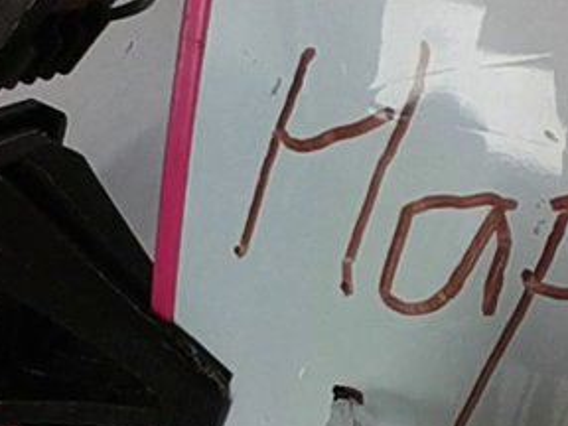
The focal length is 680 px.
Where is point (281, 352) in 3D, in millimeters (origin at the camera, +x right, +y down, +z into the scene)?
(-1, 30, 147)

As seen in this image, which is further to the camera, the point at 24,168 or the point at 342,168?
the point at 24,168

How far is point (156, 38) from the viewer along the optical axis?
1.849ft

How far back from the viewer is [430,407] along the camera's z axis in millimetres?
134

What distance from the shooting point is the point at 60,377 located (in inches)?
6.36

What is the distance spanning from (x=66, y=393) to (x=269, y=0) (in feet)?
0.339

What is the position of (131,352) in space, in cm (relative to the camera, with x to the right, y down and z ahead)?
(-3.5, 3.1, 14.9)

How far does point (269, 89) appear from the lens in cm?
13.3

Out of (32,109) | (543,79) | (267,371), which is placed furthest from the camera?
(32,109)

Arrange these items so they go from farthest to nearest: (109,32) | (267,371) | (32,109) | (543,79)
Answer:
(109,32) > (32,109) > (267,371) > (543,79)

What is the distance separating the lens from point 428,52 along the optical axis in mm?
117

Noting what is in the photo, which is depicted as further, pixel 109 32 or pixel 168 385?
pixel 109 32

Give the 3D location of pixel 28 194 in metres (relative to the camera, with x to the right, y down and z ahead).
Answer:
(-0.064, -0.005, 0.164)

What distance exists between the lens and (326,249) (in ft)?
0.445

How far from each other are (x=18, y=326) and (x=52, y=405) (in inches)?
0.88

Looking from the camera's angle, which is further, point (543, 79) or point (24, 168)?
point (24, 168)

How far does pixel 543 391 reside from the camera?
4.80 inches

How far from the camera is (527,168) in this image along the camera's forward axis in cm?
11.4

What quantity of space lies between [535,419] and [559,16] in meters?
0.077

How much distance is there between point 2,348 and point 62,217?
0.037 metres

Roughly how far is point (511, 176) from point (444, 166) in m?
0.012

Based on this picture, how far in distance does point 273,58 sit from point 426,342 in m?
0.064

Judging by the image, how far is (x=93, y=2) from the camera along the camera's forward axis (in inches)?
5.90
